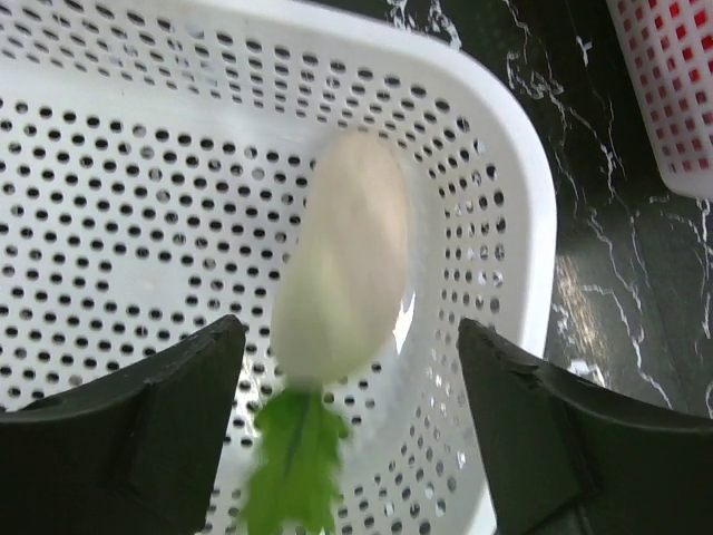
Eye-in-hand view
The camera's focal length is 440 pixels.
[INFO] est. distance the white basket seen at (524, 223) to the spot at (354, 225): 7.3 cm
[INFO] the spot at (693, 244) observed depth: 27.0 cm
